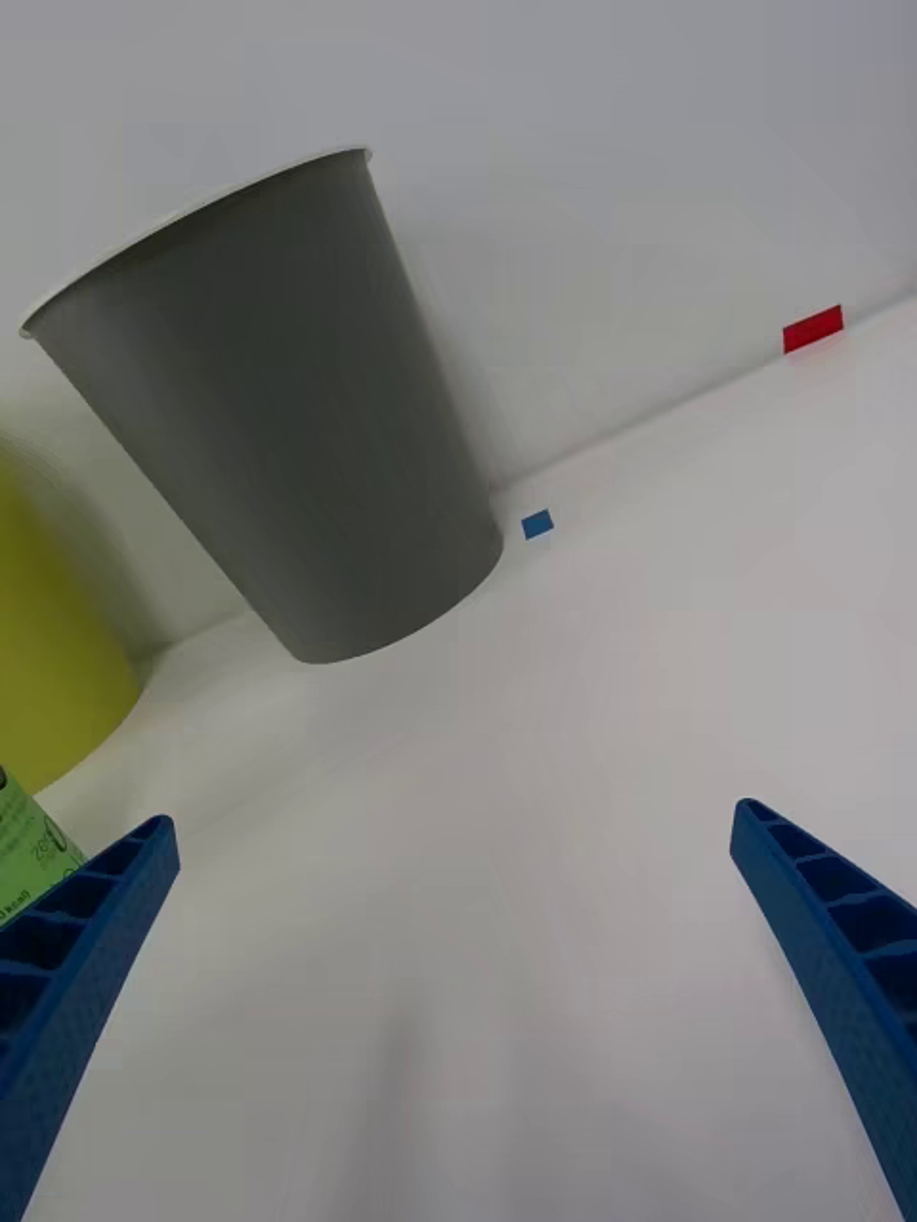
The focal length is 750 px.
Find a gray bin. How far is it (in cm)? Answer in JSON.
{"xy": [308, 440], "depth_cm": 36.6}
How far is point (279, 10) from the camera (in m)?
0.449
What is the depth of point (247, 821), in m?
0.329
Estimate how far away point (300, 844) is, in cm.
29.8
